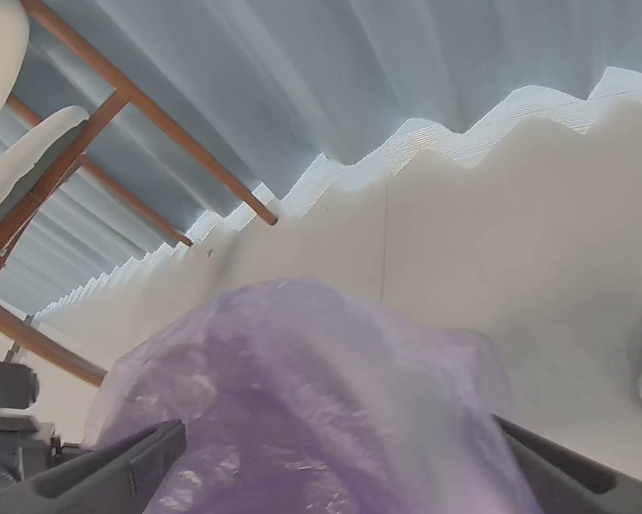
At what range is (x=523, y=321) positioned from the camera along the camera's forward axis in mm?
295

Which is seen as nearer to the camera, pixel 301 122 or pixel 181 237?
pixel 301 122

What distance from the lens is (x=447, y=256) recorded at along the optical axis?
40.4 cm

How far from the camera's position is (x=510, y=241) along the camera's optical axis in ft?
1.183

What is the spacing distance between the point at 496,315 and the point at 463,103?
1.153 ft

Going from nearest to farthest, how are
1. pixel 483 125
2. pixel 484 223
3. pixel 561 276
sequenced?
pixel 561 276
pixel 484 223
pixel 483 125

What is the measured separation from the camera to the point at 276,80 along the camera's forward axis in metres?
0.504

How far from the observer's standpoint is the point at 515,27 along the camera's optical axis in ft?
1.192

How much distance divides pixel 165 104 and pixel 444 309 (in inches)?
22.79

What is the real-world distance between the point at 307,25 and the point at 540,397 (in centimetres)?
56.7

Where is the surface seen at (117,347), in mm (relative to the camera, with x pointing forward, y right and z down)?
(776, -610, 261)

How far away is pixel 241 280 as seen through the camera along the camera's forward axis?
0.653 meters

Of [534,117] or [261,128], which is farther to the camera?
[261,128]

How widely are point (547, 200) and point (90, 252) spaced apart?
1.355 metres

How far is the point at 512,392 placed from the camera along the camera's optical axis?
0.261 meters

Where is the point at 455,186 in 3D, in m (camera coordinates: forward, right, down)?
(0.470, 0.220, -0.118)

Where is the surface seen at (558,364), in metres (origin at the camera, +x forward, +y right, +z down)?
(0.247, 0.245, 0.107)

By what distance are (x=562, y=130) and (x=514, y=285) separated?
1.024 feet

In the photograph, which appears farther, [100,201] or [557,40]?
[100,201]

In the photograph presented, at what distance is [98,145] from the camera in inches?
24.13

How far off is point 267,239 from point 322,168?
21.2 cm

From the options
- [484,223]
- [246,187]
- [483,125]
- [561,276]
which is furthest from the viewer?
[246,187]

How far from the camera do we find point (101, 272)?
1.111 metres
